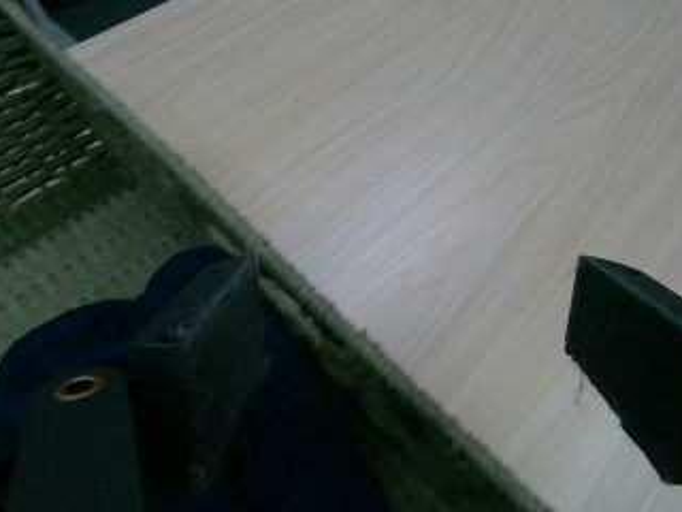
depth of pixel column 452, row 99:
14.6 in
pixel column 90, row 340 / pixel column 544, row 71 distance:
15.4 in
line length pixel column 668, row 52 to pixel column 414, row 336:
14.6 in
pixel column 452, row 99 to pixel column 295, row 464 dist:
11.8 in
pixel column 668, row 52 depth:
15.8 in
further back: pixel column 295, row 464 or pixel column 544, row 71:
pixel column 544, row 71
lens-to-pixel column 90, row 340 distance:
9.6 in
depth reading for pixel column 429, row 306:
11.0 in
